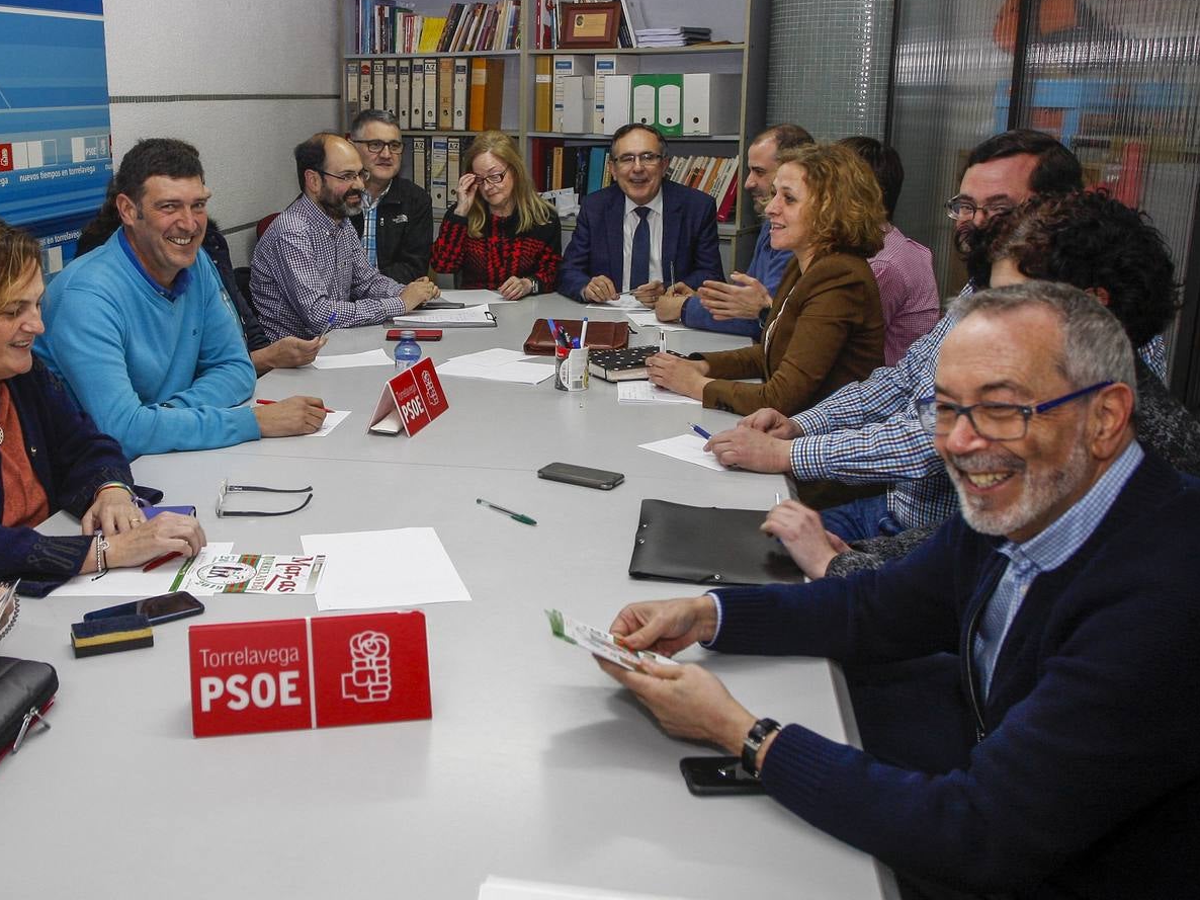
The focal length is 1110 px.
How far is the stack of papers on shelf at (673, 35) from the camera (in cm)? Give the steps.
Endpoints: (635, 39), (712, 34)
Real size ≈ 36.9 cm
Apparent size = √((712 - 635)² + (39 - 34)²) = 77 px
Distance from the camera = focal length × real size / apparent size = 1110 × 36.9 / 77 = 531.9 cm
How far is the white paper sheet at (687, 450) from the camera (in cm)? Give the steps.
Endpoints: (638, 446), (724, 470)
Real size ≈ 20.0 cm
Apparent size = √((724 - 638)² + (470 - 446)²) = 89 px
Distance from the camera = focal length × real size / apparent size = 1110 × 20.0 / 89 = 249.4 cm
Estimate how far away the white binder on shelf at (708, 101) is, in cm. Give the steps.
Endpoints: (711, 73), (711, 137)
Real size ≈ 30.7 cm
Apparent size = 137 - 73 = 64 px
Distance from the camera = focal length × real size / apparent size = 1110 × 30.7 / 64 = 532.5 cm
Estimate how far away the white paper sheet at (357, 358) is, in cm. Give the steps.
Endpoints: (311, 365), (393, 360)
Real size ≈ 25.2 cm
Apparent size = √((393 - 311)² + (365 - 360)²) = 82 px
Distance from the camera = focal length × real size / apparent size = 1110 × 25.2 / 82 = 341.1 cm
